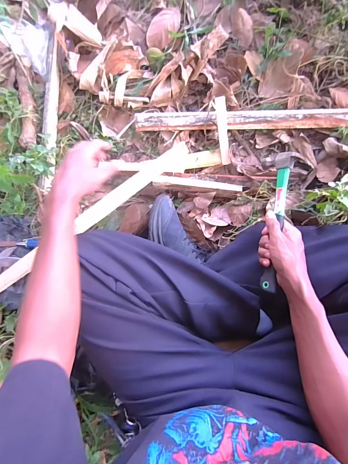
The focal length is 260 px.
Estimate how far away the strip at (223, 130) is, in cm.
61.9
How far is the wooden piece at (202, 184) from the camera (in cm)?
60.9
